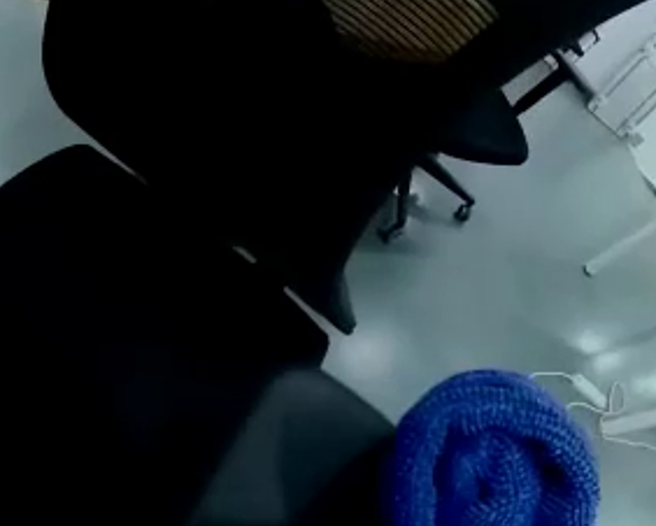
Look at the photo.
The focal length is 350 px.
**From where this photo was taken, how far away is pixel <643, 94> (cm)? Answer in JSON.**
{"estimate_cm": 285}

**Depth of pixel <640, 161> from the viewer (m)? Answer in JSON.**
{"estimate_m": 3.35}

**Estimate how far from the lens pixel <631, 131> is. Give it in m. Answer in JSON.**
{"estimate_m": 3.14}

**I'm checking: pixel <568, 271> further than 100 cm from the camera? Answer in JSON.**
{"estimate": true}

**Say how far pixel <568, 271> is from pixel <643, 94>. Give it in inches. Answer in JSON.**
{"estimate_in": 124}

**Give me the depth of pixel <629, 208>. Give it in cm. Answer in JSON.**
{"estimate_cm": 236}

